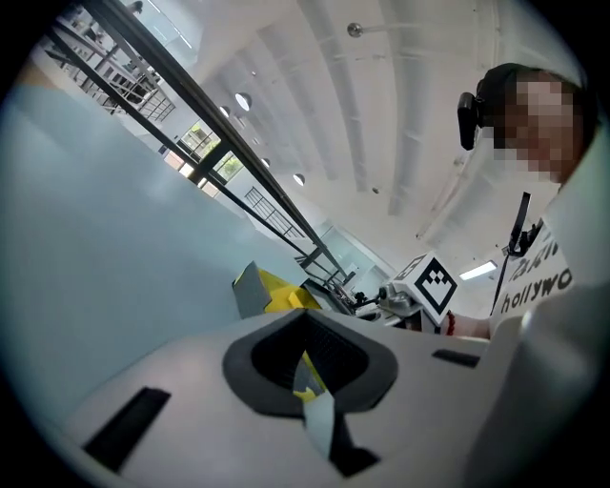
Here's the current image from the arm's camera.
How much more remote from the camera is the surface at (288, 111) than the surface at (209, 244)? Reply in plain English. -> That's about 3.18 metres.
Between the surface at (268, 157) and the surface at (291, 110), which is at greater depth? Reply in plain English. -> The surface at (268, 157), I'd say.
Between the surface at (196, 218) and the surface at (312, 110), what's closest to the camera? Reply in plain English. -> Closer: the surface at (196, 218)
